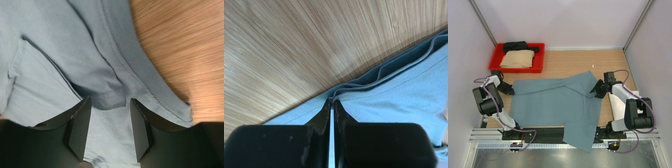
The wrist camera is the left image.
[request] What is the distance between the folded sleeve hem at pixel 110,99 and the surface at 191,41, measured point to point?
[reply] 4.2 inches
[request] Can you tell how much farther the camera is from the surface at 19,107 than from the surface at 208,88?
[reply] 10.9 inches
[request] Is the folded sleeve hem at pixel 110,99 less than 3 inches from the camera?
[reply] no
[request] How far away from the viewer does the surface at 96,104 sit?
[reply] 7.1 inches
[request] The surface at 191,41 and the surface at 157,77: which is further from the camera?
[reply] the surface at 157,77
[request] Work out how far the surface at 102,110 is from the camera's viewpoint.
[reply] 7.1 inches
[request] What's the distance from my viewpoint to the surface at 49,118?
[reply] 13.4 inches
